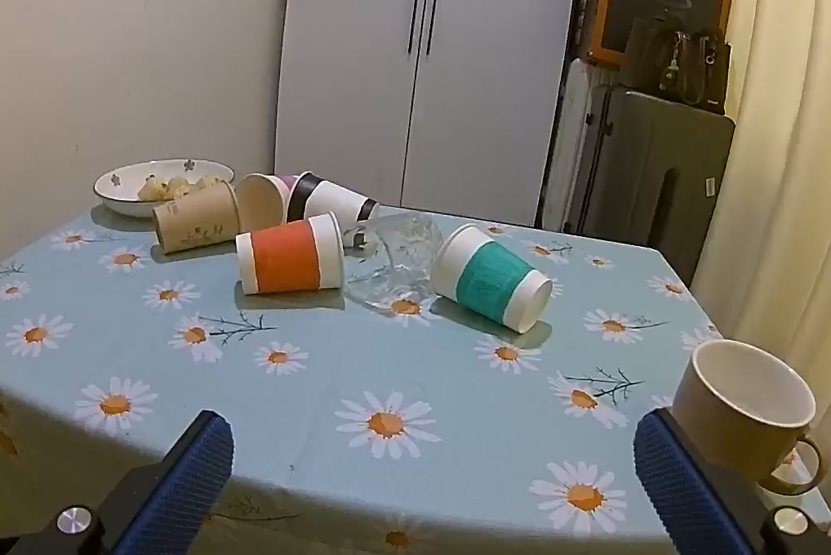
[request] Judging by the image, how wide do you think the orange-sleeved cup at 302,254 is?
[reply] Approximately 0.059 m.
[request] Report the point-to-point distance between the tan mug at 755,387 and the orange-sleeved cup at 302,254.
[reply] Approximately 0.380 m.
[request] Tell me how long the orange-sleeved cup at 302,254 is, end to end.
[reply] Approximately 0.091 m.
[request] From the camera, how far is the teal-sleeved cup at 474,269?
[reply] Approximately 0.426 m.
